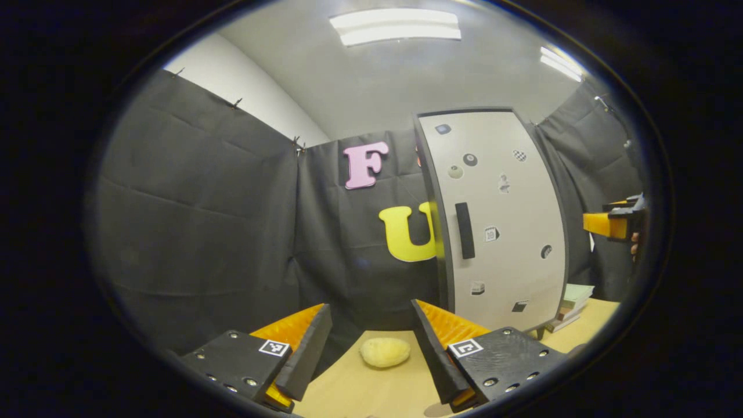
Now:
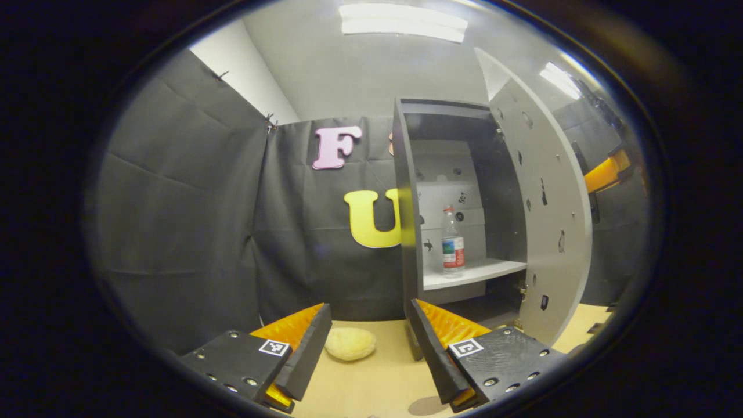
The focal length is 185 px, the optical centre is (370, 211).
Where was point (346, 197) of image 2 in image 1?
[380, 214]
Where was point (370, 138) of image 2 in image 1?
[397, 153]
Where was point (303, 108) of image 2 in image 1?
[330, 127]
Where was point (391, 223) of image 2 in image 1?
[426, 237]
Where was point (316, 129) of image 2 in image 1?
[344, 149]
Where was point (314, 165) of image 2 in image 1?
[347, 185]
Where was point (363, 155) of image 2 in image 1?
[393, 170]
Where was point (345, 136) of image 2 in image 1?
[372, 153]
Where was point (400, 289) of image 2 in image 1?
[439, 302]
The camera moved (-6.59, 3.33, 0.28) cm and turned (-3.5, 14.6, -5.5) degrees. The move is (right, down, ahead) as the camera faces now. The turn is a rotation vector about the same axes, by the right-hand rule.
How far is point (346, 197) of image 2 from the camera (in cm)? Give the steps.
In image 1: (380, 214)
Lens distortion: small
With the camera's turn undone = (380, 214) rotated by (3.5, -14.6, 5.5) degrees = (333, 201)
Disparity in x = 333 - 346 = -13 px
Pixels from centre = 333 - 370 = -37 px
Depth = (focal length * move right - pixels from centre * move ahead) / disparity = (185 * (-6.59) - (-37) * 0.28) / (-13) = (-1219.15 - (-10.36)) / (-13) = -1208.79 / (-13) = 93.0 cm
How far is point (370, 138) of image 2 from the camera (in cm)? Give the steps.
In image 1: (397, 153)
Lens distortion: too large to triangulate
Depth ≈ 109.4 cm
